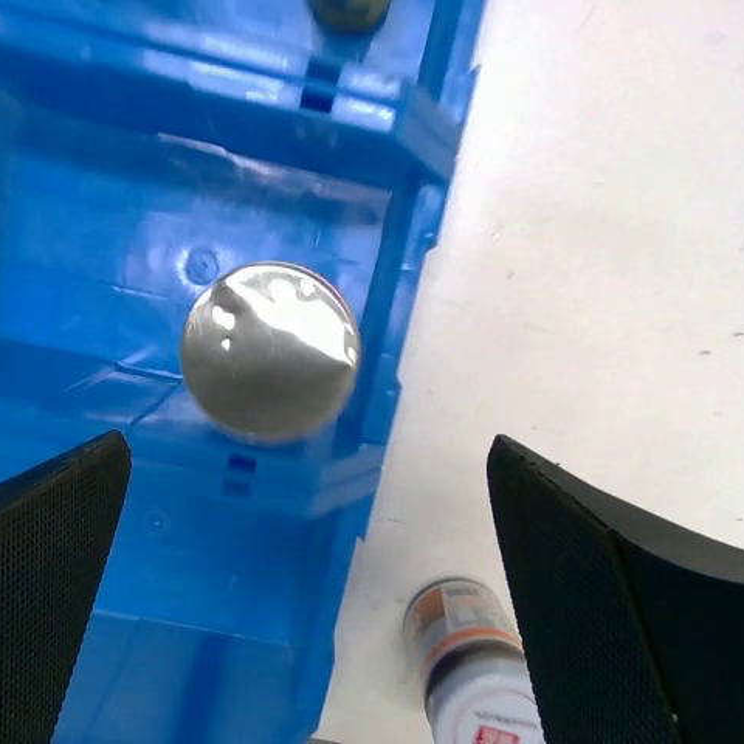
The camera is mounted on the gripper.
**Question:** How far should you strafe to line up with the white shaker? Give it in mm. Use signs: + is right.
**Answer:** -13

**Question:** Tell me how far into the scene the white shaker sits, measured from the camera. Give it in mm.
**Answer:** 192

